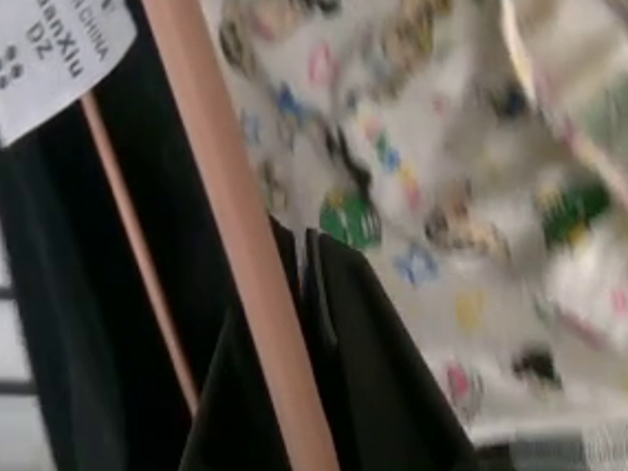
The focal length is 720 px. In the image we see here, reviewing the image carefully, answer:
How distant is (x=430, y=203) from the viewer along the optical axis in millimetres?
390

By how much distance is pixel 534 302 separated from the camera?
0.391 metres

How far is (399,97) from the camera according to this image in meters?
0.357

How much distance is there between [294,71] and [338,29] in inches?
1.86

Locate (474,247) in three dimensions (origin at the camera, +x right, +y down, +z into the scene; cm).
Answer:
(8.5, 0.7, 39.6)

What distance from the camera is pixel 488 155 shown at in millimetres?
348

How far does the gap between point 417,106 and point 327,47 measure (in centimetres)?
5.8

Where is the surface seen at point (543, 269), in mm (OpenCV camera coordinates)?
(109, 17, 357)

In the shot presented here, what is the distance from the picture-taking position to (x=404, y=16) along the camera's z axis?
12.88 inches

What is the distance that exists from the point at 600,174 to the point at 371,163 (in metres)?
0.125

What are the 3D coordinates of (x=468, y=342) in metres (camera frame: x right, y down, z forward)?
(0.093, 0.065, 0.445)

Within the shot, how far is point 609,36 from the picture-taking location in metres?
0.283

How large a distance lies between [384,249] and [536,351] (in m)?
0.110

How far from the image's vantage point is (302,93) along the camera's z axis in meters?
0.407

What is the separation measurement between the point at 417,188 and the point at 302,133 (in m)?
0.091

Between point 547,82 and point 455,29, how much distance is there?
4.4cm

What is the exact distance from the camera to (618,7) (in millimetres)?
277

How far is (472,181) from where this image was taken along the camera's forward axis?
0.364 metres
